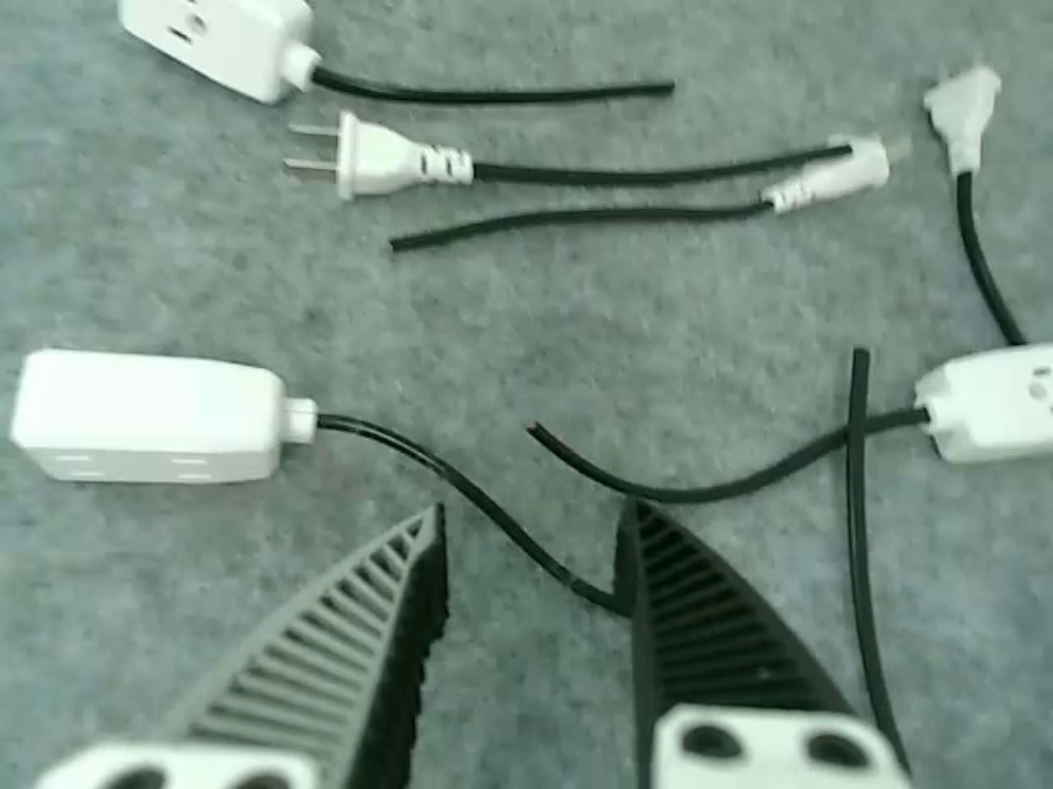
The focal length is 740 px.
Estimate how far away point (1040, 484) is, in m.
0.232
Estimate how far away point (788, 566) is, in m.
0.202
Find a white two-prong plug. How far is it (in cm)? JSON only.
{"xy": [379, 160], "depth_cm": 21.3}
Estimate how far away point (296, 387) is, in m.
0.192
